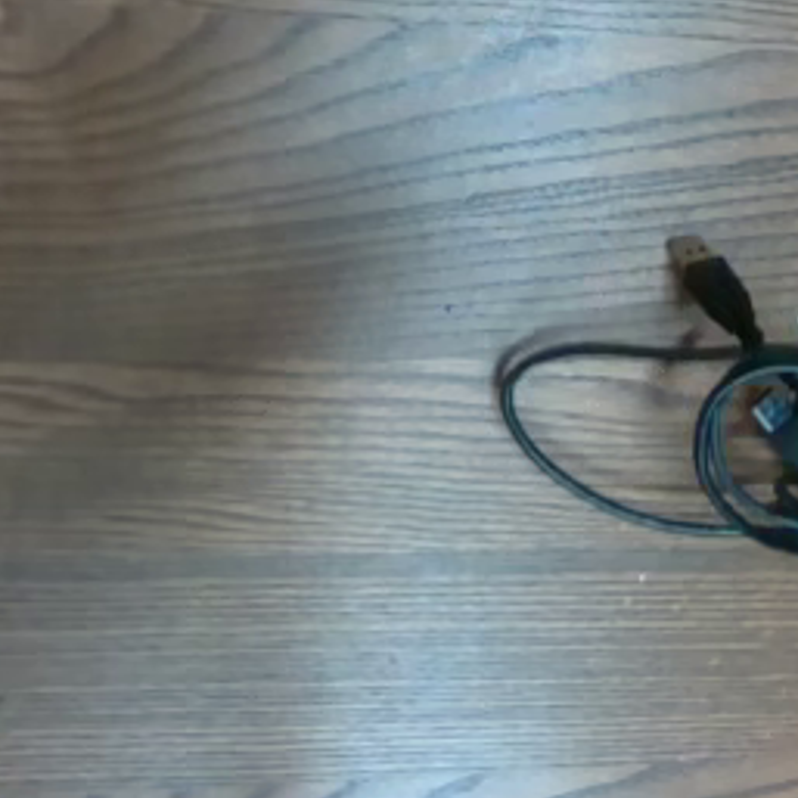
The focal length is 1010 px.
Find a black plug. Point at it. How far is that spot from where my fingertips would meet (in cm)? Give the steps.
Where the fingertips would meet: at (477, 606), depth ≈ 9.5 cm
Black plug: at (709, 277), depth ≈ 37.9 cm
Ahead = object depth − fingertip depth = 37.9 − 9.5 = 28.4 cm
Right of the fingertips ≈ 8.4 cm
Down from the fingertips ≈ -2.3 cm
Distance = √(ahead² + right² + down²) = √(28.4² + 8.4² + (-2.3)²) = 29.7 cm
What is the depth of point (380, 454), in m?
0.369
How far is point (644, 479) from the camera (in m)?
0.387
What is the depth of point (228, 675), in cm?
37.0
